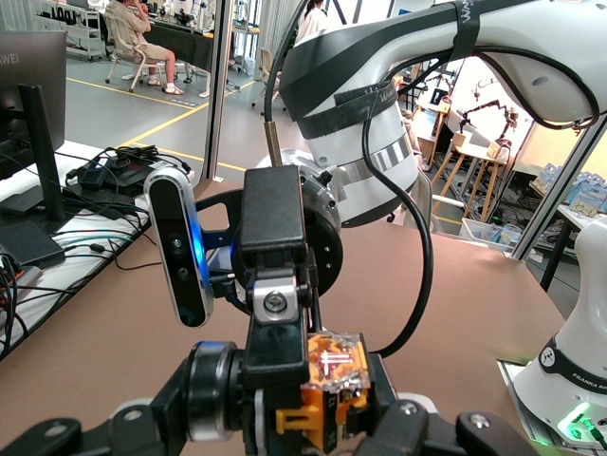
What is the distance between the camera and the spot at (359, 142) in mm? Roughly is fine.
337 mm

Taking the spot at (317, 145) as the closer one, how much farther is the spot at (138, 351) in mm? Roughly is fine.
337 mm

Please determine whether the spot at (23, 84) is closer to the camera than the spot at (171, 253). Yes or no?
no

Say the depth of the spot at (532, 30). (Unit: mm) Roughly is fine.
333 mm

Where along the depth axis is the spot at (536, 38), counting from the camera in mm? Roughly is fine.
336 mm

